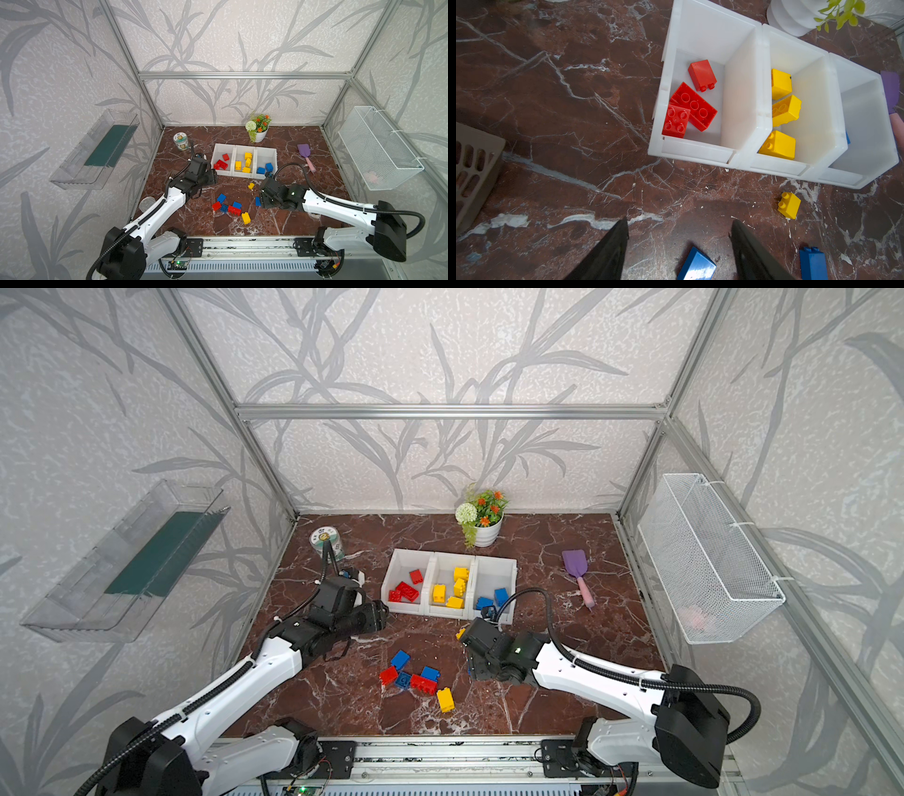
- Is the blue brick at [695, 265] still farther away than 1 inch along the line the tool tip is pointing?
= yes
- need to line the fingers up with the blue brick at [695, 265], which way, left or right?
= right
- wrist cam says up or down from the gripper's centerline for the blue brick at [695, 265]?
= down
